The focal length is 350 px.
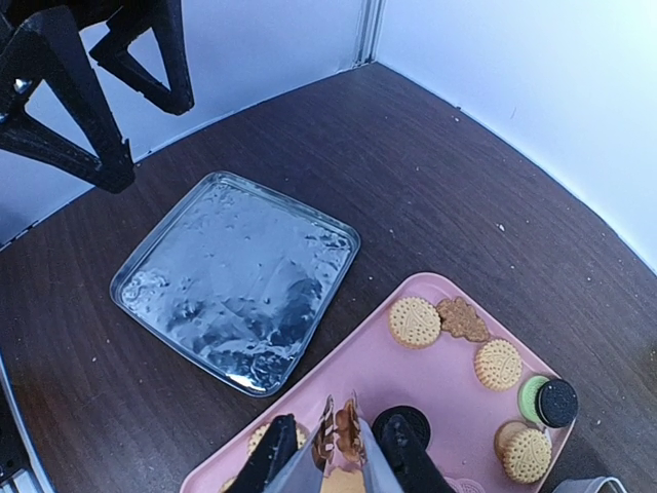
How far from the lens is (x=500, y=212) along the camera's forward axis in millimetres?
400

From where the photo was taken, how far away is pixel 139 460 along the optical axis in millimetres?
207

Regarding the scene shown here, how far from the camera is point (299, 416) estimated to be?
24.5cm

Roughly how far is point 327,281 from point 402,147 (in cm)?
22.9

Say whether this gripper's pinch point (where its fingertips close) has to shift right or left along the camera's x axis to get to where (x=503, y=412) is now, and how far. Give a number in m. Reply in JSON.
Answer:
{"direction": "right", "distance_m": 0.148}

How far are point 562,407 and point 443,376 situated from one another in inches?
4.67

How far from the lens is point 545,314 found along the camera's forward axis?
0.322 meters

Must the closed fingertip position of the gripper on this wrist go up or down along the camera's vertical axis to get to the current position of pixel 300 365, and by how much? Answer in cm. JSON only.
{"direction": "down", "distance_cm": 4.5}

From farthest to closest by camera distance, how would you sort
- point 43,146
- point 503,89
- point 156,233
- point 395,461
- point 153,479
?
point 503,89, point 156,233, point 153,479, point 43,146, point 395,461

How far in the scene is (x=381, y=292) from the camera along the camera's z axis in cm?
31.9

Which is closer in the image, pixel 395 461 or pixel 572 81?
pixel 395 461

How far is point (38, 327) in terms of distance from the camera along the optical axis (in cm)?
24.9

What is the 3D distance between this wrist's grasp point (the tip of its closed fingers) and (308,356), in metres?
0.190

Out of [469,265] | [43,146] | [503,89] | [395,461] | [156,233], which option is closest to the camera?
[395,461]

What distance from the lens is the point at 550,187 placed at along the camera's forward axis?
0.445 meters

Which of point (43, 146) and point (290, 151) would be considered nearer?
point (43, 146)

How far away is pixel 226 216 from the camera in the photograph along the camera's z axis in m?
0.347

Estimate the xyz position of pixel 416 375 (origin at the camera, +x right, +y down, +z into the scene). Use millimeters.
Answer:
(69, 110, 273)

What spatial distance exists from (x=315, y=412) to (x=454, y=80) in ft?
1.800

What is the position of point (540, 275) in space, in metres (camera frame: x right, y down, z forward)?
(0.237, 0.037, 0.350)

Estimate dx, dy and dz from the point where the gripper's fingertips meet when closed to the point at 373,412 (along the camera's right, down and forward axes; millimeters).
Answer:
(30, 79, 160)

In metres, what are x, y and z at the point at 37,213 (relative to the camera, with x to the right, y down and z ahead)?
(-0.386, -0.040, 0.339)

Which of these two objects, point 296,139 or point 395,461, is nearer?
point 395,461

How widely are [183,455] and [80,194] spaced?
32.1cm

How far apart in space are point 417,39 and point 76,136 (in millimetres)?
555

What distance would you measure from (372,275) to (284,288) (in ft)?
0.272

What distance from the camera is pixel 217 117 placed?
497 millimetres
